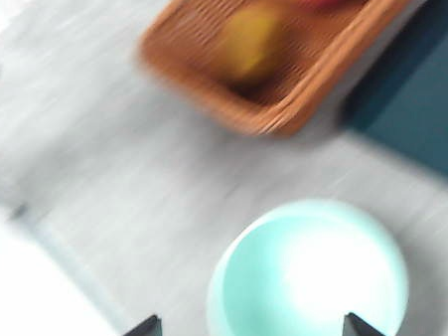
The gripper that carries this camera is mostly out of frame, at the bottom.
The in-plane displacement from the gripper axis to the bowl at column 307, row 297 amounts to 4.2 cm right and 10.0 cm down.
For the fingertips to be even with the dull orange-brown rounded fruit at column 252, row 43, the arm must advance 30.4 cm.
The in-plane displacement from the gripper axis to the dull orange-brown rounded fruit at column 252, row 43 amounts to 0.2 cm right and 7.5 cm up.
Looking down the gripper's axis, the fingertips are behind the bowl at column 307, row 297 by 18.4 cm.
